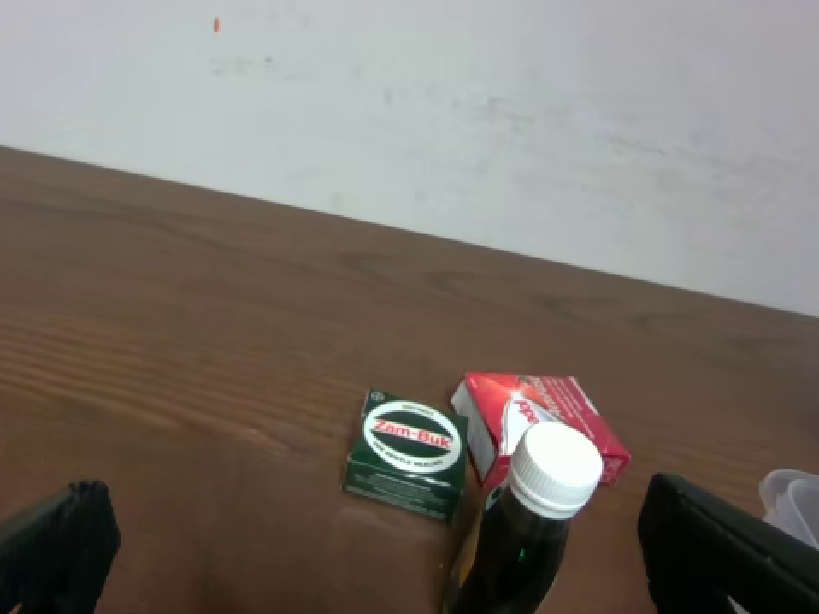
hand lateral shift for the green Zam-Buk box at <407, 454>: Right: 2.4 cm.
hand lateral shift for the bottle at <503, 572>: Right: 5.3 cm.
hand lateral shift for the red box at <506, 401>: Right: 8.6 cm.
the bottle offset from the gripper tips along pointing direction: 7.2 cm.
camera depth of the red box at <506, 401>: 33.5 cm.
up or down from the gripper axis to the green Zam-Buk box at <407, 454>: Down.
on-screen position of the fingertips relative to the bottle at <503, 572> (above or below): Above.
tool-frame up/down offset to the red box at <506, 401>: Down: 12.5 cm.
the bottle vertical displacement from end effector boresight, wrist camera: Down: 10.6 cm.
